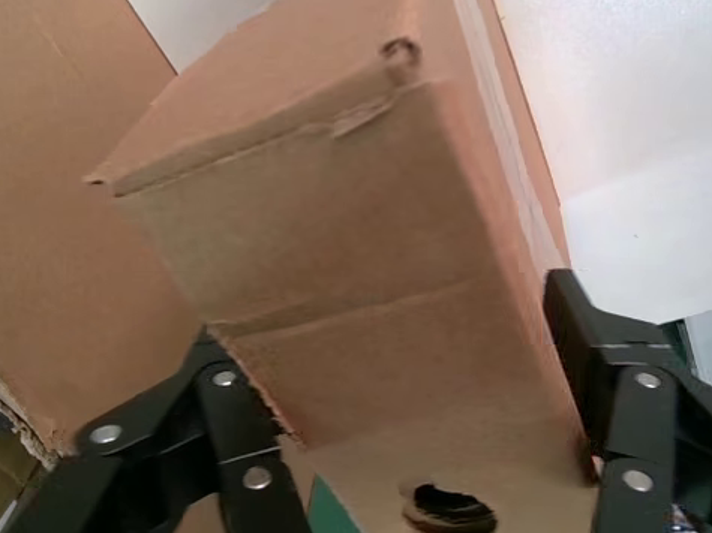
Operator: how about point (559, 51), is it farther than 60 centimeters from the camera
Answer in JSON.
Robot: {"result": false}
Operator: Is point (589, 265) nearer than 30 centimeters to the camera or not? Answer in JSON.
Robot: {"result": false}
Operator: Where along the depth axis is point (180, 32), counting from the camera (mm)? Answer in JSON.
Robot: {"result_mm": 347}
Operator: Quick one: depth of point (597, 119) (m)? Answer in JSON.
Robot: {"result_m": 0.355}
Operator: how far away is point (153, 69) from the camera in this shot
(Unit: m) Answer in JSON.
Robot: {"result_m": 0.346}
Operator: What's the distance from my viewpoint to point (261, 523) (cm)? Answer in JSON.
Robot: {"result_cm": 8.9}
